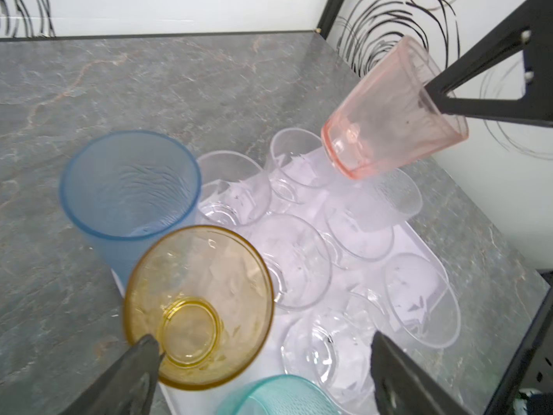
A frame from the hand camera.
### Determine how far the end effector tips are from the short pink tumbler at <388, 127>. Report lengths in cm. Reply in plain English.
Distance from the claw tips to the short pink tumbler at <388, 127> is estimated at 15.6 centimetres.

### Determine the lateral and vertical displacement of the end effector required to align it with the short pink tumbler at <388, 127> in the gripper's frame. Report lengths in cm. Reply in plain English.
To line the gripper up with the short pink tumbler at <388, 127> in its own frame, it should move 8.8 centimetres right and 4.7 centimetres up.

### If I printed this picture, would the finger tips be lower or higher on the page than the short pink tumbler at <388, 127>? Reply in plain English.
In the picture, the finger tips appear lower than the short pink tumbler at <388, 127>.

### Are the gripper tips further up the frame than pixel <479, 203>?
No.

